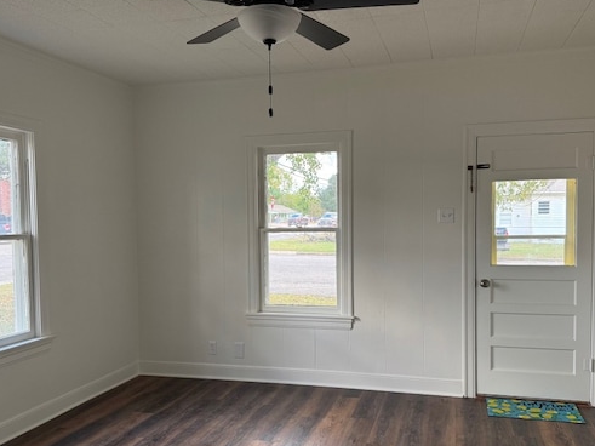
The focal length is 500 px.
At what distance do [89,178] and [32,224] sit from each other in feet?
2.18

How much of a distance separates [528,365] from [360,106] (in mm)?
2386

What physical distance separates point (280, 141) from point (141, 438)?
97.0 inches

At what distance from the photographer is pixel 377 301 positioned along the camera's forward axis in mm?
4045

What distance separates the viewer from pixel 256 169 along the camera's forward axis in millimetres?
4308

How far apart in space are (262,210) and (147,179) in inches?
43.7

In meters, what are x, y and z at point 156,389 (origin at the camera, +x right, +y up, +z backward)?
(-1.16, -1.38, -4.17)

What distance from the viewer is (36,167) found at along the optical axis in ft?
11.7

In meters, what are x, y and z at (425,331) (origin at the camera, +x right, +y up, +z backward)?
(1.02, -0.86, -3.94)

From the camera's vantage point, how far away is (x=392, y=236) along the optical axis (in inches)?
157

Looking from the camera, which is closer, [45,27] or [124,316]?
[45,27]

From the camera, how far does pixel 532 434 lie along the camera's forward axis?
10.4 ft

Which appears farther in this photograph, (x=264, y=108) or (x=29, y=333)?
(x=264, y=108)

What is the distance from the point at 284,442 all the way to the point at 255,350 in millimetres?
1280

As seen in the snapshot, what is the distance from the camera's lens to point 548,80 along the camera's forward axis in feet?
12.1

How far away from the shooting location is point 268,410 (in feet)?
12.1

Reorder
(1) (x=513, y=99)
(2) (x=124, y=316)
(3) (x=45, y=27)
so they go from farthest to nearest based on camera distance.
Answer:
1. (2) (x=124, y=316)
2. (1) (x=513, y=99)
3. (3) (x=45, y=27)

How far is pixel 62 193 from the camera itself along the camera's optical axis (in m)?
3.79

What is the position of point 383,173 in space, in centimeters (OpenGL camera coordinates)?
(69, 39, -401)

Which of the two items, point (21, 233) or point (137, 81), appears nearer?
point (21, 233)

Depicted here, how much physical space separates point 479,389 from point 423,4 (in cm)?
277

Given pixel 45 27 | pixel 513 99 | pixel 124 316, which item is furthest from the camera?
pixel 124 316

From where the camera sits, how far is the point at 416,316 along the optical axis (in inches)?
156
